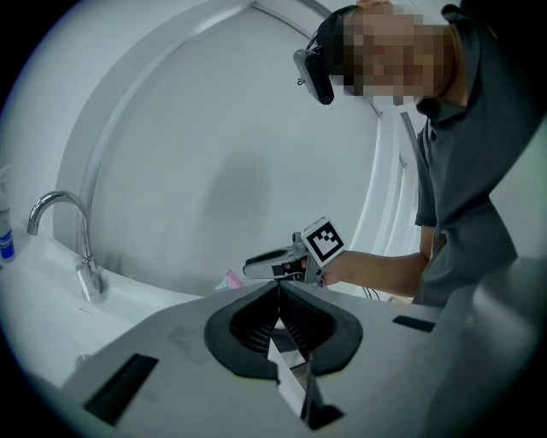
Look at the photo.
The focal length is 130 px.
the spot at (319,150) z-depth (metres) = 0.633
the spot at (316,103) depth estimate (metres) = 0.571
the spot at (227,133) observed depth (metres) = 0.436
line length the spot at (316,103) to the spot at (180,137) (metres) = 0.716
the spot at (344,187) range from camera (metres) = 0.771
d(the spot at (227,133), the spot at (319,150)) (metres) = 0.470
